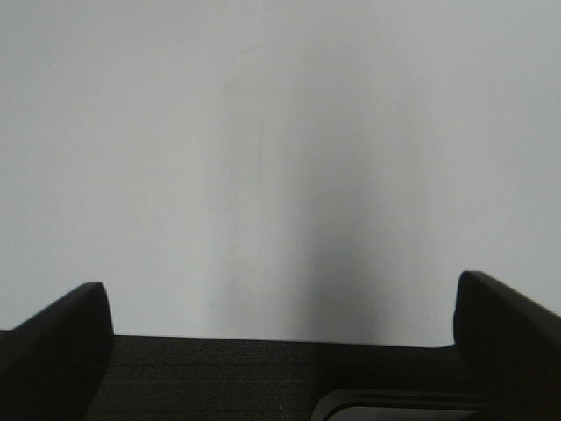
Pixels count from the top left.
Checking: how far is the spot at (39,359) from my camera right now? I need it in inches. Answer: 3.5 inches
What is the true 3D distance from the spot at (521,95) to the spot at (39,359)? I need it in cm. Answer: 38.6 centimeters
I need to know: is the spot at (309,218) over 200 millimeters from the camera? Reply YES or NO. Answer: YES
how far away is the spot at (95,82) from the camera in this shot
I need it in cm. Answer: 36.2 centimeters
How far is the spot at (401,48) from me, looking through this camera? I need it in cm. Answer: 37.1 centimeters
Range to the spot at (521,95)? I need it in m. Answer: 0.361 meters
